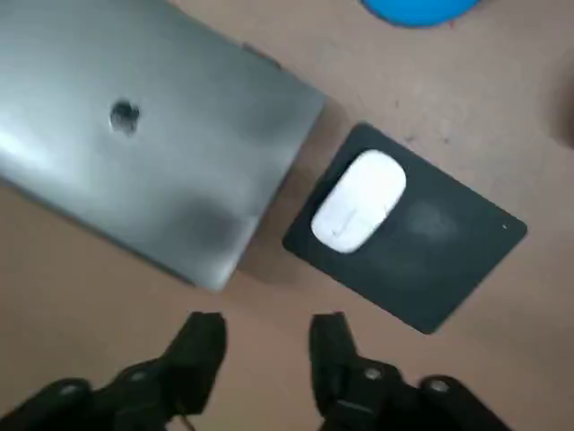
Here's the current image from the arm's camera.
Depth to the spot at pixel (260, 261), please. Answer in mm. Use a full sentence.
The spot at pixel (260, 261) is at a depth of 404mm.
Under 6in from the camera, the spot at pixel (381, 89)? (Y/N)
N
